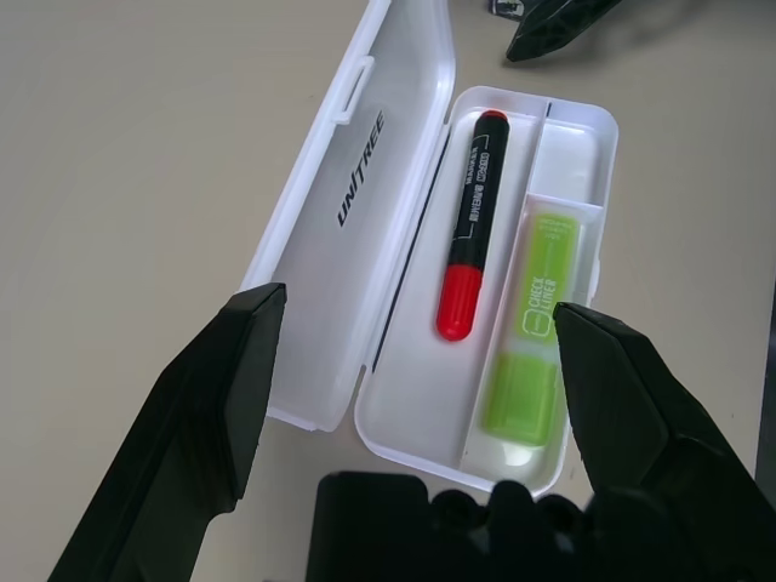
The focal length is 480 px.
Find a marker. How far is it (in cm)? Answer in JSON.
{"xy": [462, 284], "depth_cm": 21.9}
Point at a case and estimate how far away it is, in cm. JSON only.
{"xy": [357, 237], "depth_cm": 20.0}
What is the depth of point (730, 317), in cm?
21.3
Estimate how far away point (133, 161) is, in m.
0.283
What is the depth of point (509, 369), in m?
0.206
